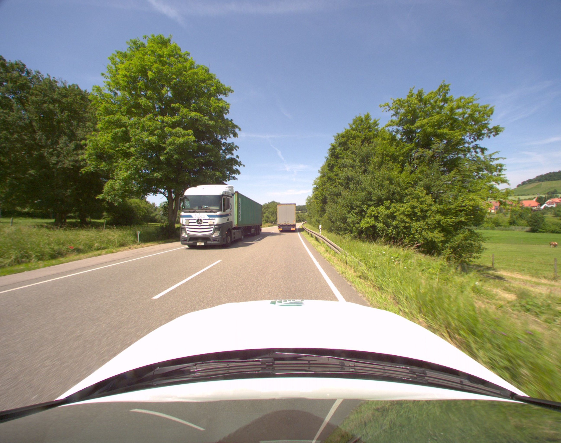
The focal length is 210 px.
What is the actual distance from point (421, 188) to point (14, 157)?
3020 centimetres

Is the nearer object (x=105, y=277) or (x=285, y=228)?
(x=105, y=277)

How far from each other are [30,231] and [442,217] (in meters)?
22.1

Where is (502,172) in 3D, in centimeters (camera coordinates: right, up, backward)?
(1322, 287, -1270)

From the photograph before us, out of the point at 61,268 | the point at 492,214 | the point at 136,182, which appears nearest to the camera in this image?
the point at 61,268

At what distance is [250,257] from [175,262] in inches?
115

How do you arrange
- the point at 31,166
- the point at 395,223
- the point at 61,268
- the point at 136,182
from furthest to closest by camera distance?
the point at 31,166 > the point at 136,182 > the point at 395,223 > the point at 61,268

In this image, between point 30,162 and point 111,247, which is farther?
point 30,162

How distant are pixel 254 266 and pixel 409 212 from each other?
8323 millimetres

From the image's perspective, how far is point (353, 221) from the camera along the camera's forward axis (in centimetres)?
1353

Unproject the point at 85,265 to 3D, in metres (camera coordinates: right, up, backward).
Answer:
(-7.28, -1.64, -7.68)

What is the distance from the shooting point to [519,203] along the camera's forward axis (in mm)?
9720

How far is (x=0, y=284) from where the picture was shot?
18.0 feet

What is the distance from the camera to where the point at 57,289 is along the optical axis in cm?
497

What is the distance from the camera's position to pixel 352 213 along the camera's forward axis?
13.8 metres

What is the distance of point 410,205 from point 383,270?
8.48 m

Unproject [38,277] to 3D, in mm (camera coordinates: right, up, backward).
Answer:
(-7153, -1634, -6105)

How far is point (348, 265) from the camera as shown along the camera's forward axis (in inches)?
253

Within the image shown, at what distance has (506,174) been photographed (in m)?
12.4

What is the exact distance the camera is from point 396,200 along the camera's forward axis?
11.9 meters

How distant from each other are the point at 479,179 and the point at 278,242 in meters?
13.0

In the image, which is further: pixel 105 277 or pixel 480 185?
pixel 480 185

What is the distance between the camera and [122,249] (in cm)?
1301
